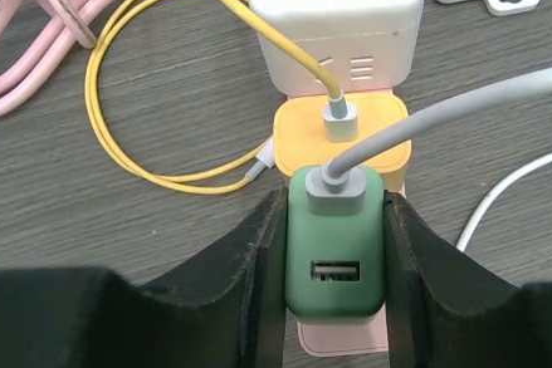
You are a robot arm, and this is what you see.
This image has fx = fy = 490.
Query: distance camera the green plug @ (x=336, y=250)
Give it in centimetres. No need to be exact. Don't use digits.
Result: thirteen centimetres
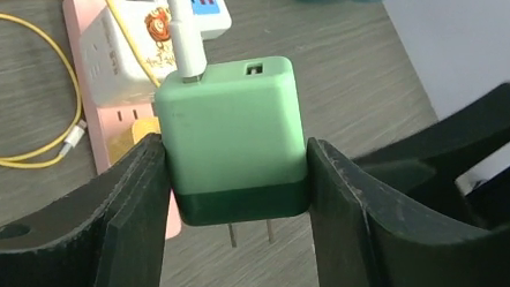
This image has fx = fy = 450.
Query: distance camera the white square adapter @ (x=118, y=81)
Give it in centimetres. No need to be exact. Don't use digits.
Result: twenty-eight centimetres
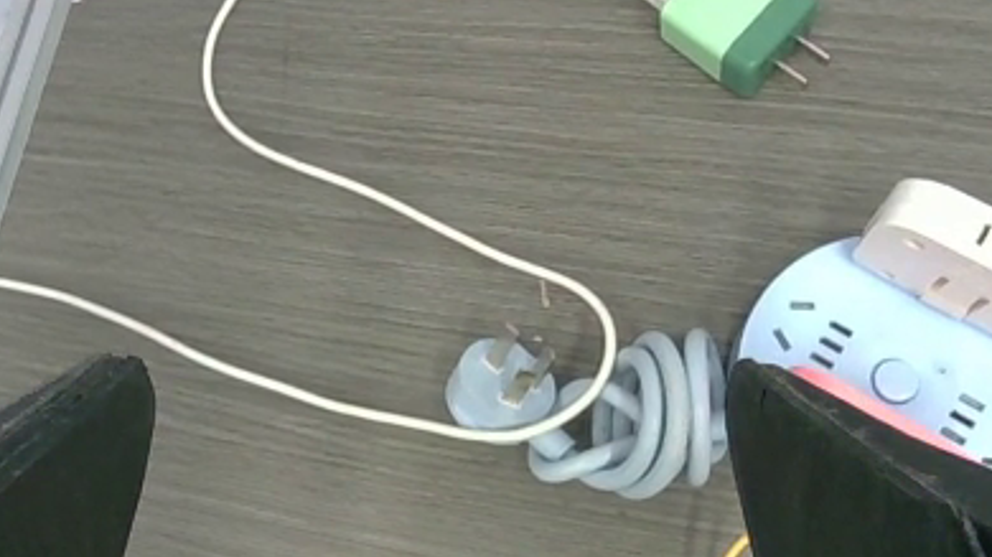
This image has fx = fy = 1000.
Query: distance camera the white adapter @ (x=975, y=263)
Give it in centimetres. No need to be exact. Don't use digits.
Result: twenty-seven centimetres
